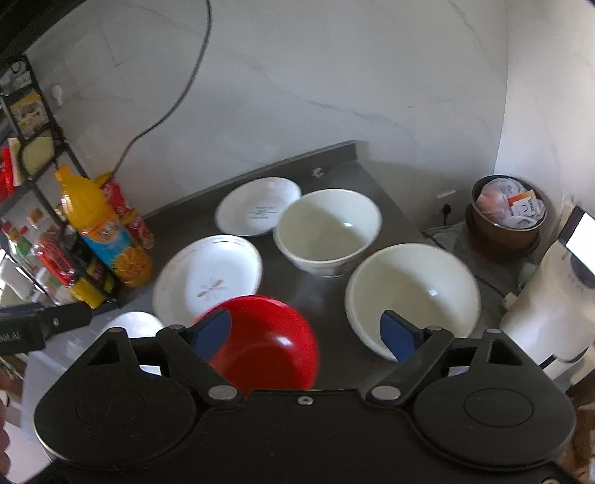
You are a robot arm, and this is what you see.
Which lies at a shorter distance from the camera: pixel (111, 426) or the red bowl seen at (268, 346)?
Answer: Pixel (111, 426) is closer to the camera.
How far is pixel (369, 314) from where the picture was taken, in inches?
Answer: Pixel (369, 314) sits about 12.0 inches away.
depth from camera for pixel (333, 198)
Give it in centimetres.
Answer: Looks like 42.0 centimetres.
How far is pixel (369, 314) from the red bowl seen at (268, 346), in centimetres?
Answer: I'd say 13.7 centimetres.
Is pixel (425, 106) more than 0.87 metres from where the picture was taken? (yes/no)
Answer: No
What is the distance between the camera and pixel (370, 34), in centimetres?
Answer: Depth: 40.5 centimetres.
